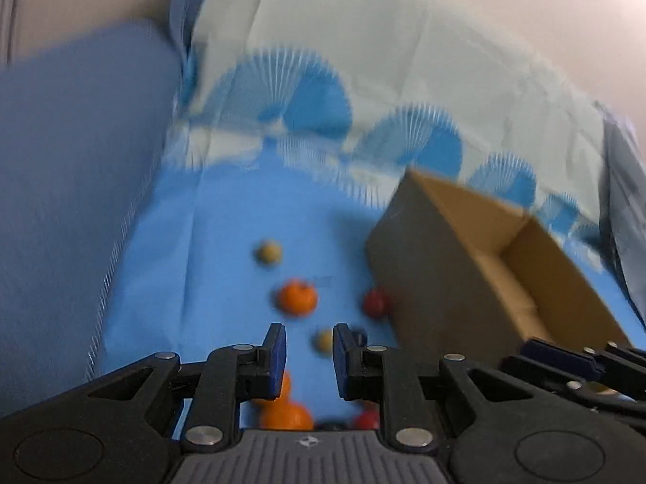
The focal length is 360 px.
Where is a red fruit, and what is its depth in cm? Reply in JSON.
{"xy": [375, 302], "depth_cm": 39.7}
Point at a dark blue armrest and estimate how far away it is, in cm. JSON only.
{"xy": [33, 213], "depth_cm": 13.8}
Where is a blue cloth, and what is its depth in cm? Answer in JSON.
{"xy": [225, 260], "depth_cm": 38.0}
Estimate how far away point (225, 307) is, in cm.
33.0
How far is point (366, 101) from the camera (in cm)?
64.5
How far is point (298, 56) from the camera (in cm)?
57.2
